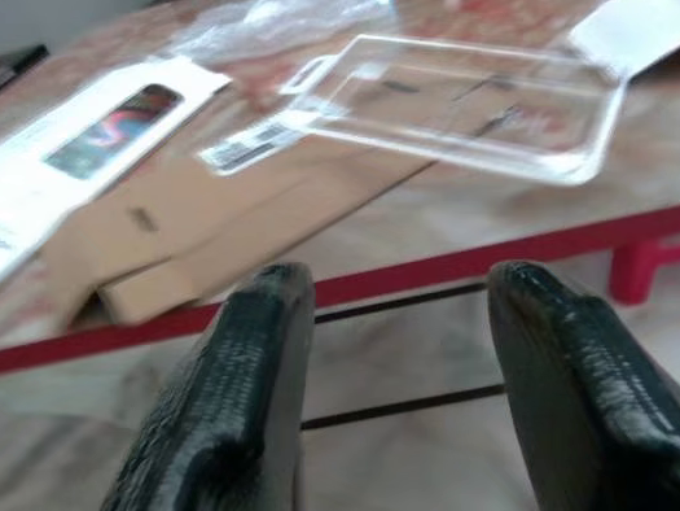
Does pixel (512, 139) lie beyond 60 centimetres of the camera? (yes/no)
no

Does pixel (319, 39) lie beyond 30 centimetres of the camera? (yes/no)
yes

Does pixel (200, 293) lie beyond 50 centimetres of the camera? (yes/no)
no

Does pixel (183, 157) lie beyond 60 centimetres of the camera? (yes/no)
no

